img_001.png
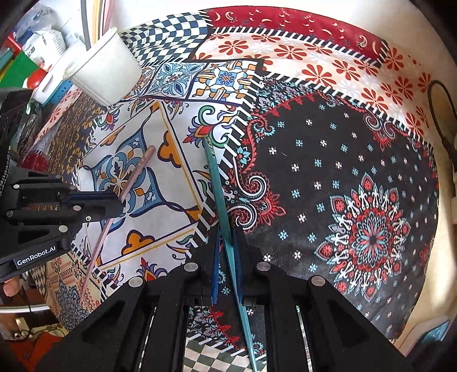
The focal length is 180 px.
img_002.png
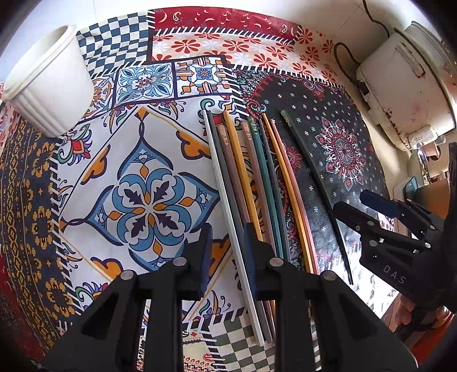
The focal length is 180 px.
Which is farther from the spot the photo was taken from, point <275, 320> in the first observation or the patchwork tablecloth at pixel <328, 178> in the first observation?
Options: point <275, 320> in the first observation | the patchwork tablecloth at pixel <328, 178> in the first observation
the patchwork tablecloth at pixel <328, 178> in the first observation
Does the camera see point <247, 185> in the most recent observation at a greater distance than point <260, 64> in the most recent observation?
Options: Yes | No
No
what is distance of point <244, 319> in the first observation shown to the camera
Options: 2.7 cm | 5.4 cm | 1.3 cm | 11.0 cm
11.0 cm
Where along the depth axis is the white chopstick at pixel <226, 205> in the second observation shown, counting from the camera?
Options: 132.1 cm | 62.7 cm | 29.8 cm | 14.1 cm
14.1 cm
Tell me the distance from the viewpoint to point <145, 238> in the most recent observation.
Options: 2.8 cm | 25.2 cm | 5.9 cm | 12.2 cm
12.2 cm
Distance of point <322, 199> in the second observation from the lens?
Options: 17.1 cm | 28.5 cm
17.1 cm
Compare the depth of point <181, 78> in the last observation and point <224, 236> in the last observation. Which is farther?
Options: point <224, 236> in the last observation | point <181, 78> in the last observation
point <181, 78> in the last observation
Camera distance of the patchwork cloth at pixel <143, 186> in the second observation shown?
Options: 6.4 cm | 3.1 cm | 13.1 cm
13.1 cm
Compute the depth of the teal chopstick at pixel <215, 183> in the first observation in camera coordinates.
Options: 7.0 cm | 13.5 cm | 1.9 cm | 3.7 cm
13.5 cm
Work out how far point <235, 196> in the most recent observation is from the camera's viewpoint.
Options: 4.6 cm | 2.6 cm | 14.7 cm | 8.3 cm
14.7 cm
